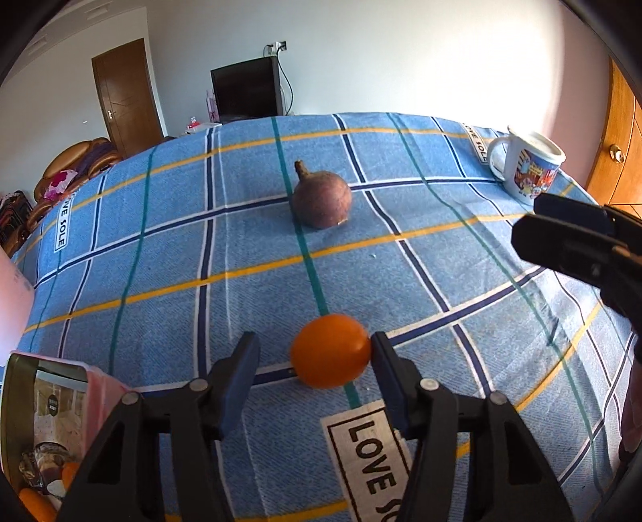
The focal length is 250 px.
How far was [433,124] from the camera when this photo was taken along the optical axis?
10.70 inches

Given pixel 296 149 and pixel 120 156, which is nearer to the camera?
pixel 296 149

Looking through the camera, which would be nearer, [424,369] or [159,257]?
[424,369]

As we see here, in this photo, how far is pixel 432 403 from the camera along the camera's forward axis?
0.064 m

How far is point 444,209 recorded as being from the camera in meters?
0.215

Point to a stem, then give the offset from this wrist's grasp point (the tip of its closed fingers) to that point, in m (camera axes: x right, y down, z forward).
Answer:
(300, 169), offset (-0.010, -0.114, 0.042)

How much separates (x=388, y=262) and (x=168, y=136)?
4508 mm

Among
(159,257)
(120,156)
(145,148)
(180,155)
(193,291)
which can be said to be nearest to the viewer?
(193,291)

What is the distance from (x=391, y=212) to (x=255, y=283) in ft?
0.448

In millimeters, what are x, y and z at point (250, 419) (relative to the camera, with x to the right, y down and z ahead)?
(-32, 73, 106)

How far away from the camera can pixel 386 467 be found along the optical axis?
0.287ft

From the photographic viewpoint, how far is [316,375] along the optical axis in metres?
0.102

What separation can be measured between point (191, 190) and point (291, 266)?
142 millimetres

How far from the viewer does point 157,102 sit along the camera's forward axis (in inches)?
102.68

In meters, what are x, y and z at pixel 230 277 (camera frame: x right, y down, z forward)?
(-0.059, 0.002, 0.168)

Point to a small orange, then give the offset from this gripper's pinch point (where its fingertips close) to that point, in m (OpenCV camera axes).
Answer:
(330, 355), offset (0.007, 0.000, -0.028)

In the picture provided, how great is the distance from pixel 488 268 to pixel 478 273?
14mm

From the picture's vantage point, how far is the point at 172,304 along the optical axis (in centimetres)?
15.3

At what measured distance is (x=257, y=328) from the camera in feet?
0.463

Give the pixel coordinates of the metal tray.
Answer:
(24, 422)
